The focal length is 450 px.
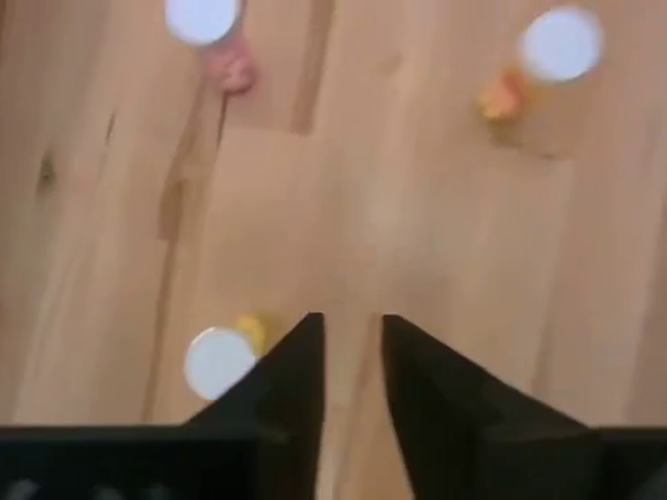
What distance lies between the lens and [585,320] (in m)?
0.23

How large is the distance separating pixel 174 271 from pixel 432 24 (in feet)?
0.58

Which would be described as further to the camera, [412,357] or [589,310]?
[589,310]

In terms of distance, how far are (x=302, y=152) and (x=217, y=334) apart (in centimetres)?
10.4

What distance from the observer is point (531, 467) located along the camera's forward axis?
46 mm

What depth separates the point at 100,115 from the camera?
0.22 m

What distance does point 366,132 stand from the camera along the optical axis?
225 mm

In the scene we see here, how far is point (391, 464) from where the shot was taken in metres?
0.22

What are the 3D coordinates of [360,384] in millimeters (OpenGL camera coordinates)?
(13, -66, -221)

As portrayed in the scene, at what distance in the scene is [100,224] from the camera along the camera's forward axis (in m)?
0.22

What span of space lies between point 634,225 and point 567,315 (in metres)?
0.06

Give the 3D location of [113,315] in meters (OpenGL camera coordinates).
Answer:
(-0.110, -0.033, -0.219)

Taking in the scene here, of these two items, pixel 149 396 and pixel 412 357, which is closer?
pixel 412 357

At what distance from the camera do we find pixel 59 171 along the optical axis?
0.722 feet

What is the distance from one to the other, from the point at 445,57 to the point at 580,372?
16.9 centimetres

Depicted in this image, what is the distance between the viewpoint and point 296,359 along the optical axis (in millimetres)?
79

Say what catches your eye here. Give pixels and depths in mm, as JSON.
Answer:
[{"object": "yellow bottle", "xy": [223, 360], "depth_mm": 162}]

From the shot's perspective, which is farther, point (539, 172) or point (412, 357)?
point (539, 172)
